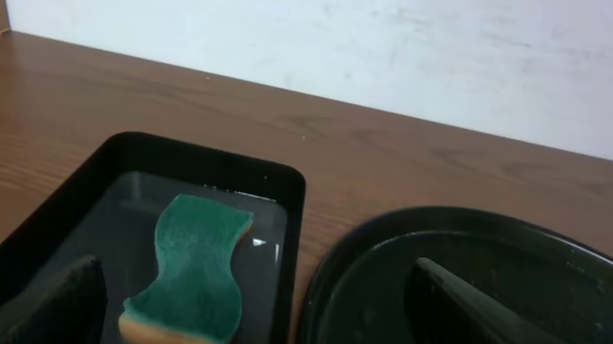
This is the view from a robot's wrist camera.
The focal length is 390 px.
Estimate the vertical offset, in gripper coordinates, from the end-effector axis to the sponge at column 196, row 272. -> For the arm to point straight at the sponge at column 196, row 272, its up/down shift in the end effector's frame is 12.2 cm down.
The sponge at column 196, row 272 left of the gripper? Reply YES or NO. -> YES.
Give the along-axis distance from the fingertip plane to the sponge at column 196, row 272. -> For the fingertips to be even with the sponge at column 196, row 272, the arm must advance 12.4 cm.
